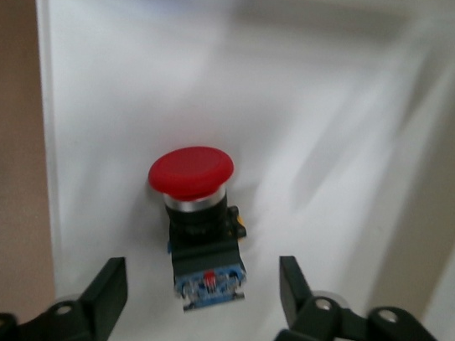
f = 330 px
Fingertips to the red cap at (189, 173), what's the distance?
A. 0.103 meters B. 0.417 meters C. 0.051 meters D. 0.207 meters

C.

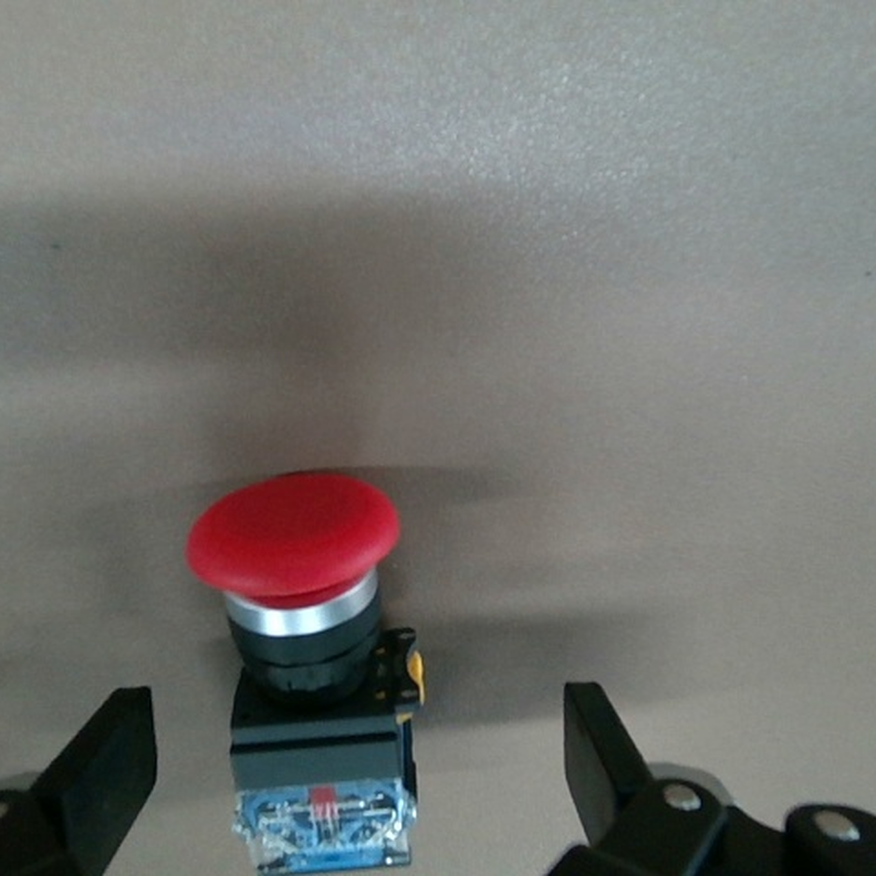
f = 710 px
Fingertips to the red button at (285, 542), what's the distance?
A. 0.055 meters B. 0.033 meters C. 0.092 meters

A.

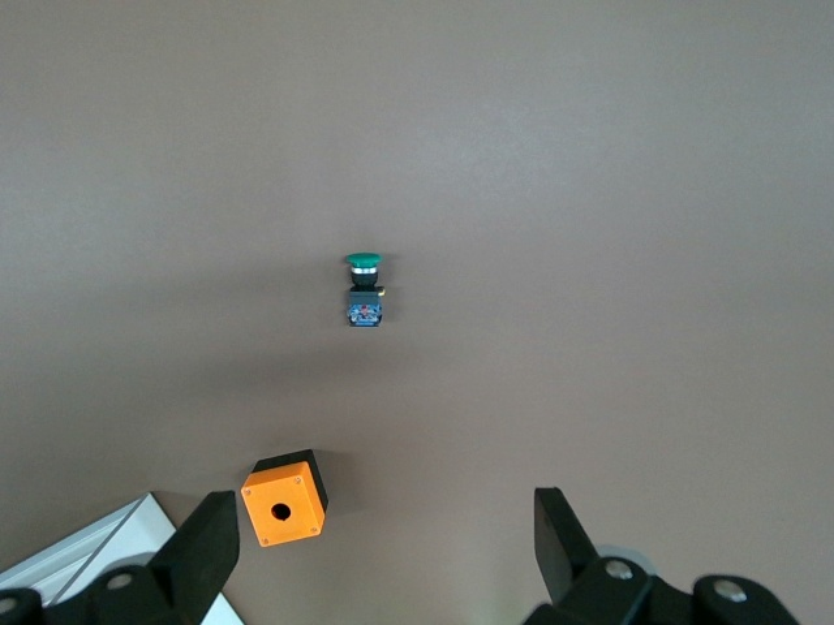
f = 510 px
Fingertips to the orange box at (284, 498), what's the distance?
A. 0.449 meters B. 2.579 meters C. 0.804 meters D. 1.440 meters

A.

